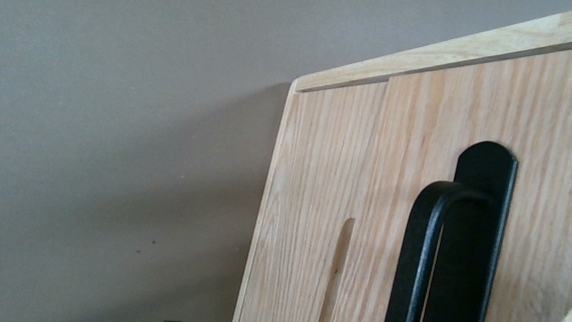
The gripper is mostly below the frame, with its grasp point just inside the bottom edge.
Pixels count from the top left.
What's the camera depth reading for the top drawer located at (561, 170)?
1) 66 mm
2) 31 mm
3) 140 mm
3

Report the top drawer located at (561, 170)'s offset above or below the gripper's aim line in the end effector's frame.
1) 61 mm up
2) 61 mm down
1

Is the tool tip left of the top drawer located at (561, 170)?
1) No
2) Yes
2

